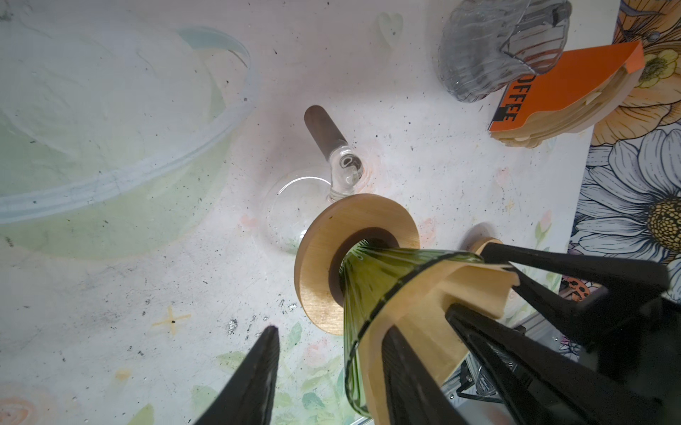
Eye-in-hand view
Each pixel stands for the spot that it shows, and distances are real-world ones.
Measure the straight-line distance from the spot at pixel 524,89 to the spot at pixel 220,166.
=> Roughly 417 mm
What depth would a depth sensor at the camera report for the spot at pixel 539,304?
=> Roughly 161 mm
Could you work out the distance between the spot at pixel 249,253 and the spot at pixel 193,294?
=> Roughly 65 mm
